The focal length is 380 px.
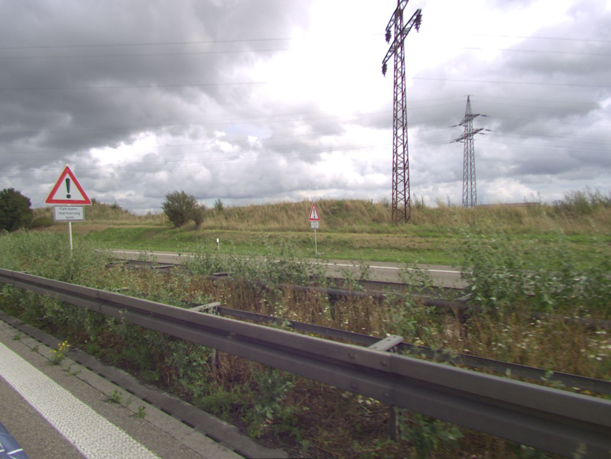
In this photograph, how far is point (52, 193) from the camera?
31.7ft

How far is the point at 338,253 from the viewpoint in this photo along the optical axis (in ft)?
70.4

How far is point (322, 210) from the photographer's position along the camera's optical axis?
3304cm

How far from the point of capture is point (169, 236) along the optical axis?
34.1 metres

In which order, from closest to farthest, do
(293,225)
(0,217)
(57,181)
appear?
(57,181) → (293,225) → (0,217)

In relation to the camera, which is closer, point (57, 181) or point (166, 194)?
point (57, 181)

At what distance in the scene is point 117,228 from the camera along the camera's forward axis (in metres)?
44.4

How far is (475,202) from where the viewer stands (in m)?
29.5

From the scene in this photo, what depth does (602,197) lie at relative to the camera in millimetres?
21623

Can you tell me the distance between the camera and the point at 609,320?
2996 millimetres

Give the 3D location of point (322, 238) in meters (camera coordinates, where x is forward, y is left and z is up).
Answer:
(24.08, -1.05, -0.57)

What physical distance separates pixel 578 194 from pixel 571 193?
124 inches

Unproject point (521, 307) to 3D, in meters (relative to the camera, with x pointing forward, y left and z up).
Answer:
(3.43, -1.88, -0.66)

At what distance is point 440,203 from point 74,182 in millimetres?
27812

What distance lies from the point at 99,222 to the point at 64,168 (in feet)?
170

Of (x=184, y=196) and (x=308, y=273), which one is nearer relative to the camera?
(x=308, y=273)

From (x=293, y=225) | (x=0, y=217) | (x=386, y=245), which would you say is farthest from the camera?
(x=0, y=217)

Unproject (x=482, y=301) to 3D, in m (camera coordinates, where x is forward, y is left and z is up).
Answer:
(3.77, -1.70, -0.67)

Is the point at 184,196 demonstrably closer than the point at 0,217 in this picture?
Yes

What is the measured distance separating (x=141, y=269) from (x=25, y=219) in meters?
77.7

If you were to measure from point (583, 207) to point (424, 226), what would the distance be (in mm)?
8727

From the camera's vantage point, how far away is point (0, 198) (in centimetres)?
7593

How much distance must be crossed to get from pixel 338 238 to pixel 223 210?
23.8 meters
